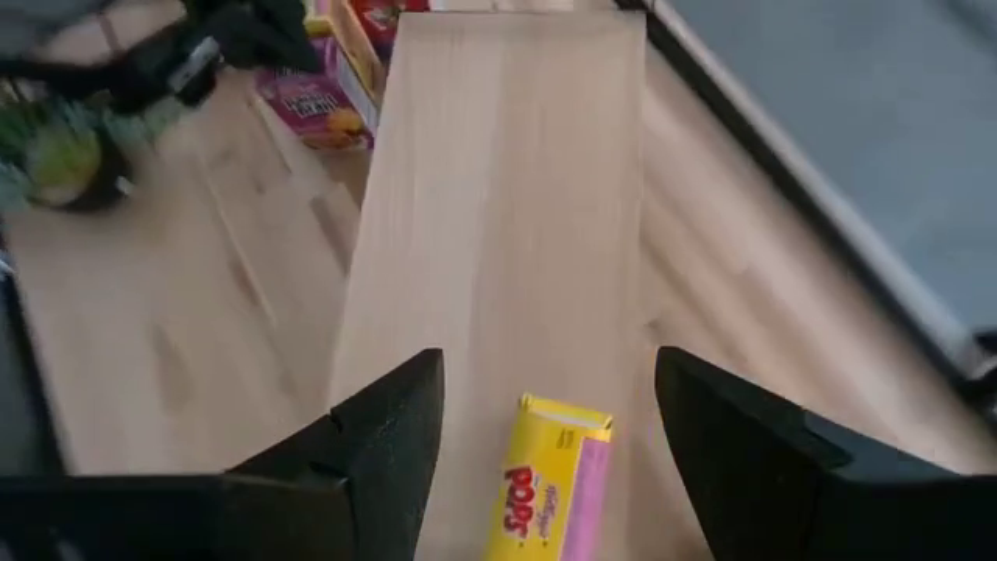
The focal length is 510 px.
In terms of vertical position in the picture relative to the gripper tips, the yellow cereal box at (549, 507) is further down.
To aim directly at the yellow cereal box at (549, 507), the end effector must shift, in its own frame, down.
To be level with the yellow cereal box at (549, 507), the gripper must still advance 48 millimetres.
